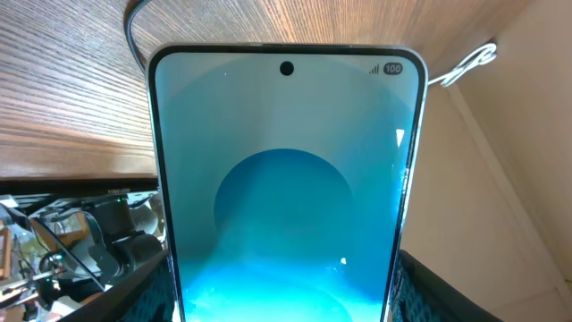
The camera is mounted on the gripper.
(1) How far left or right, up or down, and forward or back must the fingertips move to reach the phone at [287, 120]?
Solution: 1 millimeter to the right / 49 millimeters up / 1 millimeter forward
